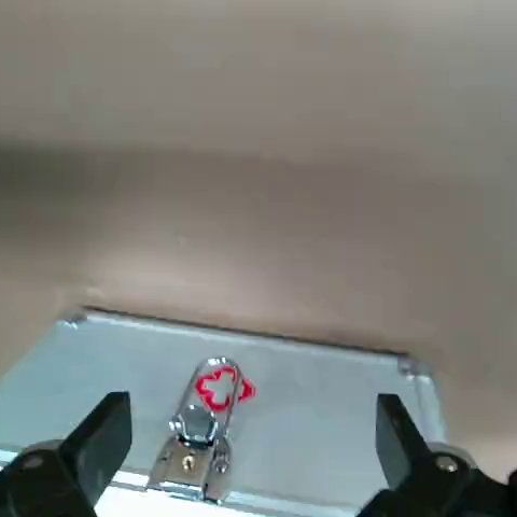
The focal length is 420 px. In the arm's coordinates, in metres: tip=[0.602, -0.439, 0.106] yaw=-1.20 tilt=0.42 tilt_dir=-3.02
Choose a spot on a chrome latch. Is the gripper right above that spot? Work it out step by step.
Chrome latch: pixel (194, 460)
Going straight down, the gripper lands at: (287, 258)
Error right in the image ≈ -0.029 m
Error up in the image ≈ -0.040 m
Image right, in the arm's axes = (cos(yaw), sin(yaw)) = (cos(-1.20), sin(-1.20)) = (0.362, -0.932)
Image up, in the arm's axes = (-sin(yaw), cos(yaw)) = (0.932, 0.362)
Move = error right · image right + error up · image up = -0.029 · (0.362, -0.932) + (-0.040) · (0.932, 0.362) = (-0.048, 0.013) m
New position = tip + move = (0.602, -0.439) + (-0.048, 0.013) = (0.554, -0.426) m
Distance to move = √((-0.048)² + 0.013²) = 0.050 m
Lined up (within 0.02 m)? 0.050 ≥ 0.02, so no
